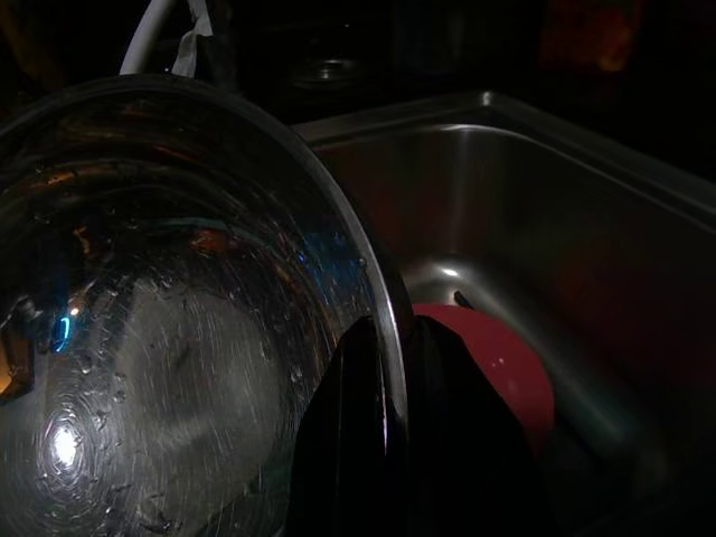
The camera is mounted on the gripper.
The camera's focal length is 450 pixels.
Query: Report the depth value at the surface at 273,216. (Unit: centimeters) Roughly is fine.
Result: 13
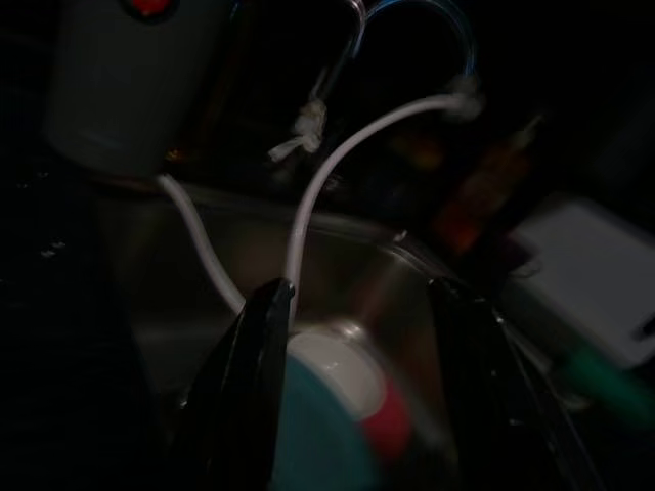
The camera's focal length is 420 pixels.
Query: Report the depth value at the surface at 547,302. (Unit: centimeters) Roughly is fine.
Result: 77
